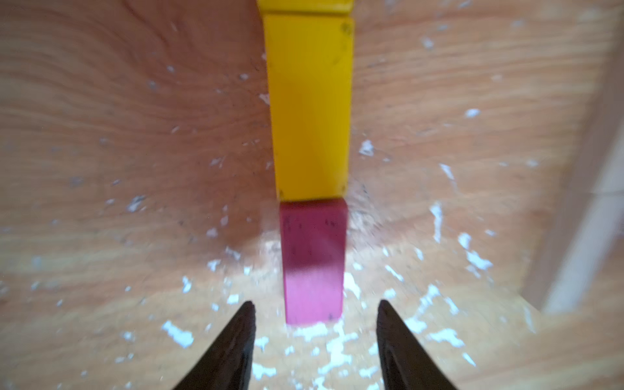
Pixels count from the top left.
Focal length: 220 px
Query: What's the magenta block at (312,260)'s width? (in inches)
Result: 1.1in.
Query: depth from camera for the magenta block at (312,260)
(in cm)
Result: 9.7cm.
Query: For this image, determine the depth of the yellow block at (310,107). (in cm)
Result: 8.0cm.
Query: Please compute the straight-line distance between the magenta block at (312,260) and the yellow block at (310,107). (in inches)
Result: 2.3in.
